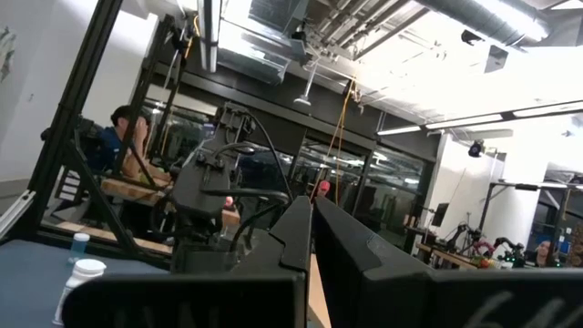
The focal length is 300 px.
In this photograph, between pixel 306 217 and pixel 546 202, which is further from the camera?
pixel 546 202

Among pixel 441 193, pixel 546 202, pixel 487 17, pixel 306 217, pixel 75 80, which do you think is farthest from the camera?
pixel 441 193

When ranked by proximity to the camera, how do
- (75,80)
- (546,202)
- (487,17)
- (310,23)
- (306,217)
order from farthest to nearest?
(546,202), (310,23), (487,17), (75,80), (306,217)

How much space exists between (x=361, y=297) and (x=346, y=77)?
4440 mm

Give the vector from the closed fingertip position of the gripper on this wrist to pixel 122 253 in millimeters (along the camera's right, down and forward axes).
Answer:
(-405, 198, 589)

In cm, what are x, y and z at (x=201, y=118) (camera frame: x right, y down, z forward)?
(-117.1, -57.6, 398.4)

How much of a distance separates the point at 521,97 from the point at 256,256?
4175mm

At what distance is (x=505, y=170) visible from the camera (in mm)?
4255

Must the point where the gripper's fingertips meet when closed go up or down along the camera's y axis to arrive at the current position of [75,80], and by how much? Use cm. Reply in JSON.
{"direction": "up", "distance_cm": 20.5}

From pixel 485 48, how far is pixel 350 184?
2518 millimetres

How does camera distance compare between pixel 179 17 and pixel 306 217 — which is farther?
pixel 179 17

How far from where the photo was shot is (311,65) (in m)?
3.996

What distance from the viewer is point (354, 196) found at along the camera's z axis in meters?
4.686

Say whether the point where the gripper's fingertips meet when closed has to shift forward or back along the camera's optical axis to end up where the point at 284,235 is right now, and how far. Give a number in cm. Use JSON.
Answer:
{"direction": "back", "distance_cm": 3.5}

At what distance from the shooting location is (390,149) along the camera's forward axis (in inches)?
191.61

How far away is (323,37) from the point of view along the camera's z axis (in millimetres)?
3489

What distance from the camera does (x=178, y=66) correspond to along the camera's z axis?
144.44 inches

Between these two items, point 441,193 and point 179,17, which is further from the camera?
point 441,193

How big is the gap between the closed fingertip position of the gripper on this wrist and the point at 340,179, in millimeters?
4588

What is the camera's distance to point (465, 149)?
475.4cm

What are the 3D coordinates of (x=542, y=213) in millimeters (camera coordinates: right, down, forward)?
(3307, 676, 3845)

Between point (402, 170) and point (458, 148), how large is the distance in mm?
950

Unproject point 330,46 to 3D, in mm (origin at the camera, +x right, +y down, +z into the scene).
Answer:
(488, -1374, 3553)

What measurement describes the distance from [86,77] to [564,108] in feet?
12.137

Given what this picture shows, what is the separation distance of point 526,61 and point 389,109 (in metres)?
1.977

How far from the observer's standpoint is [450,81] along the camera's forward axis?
3510 mm

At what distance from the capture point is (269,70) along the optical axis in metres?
4.005
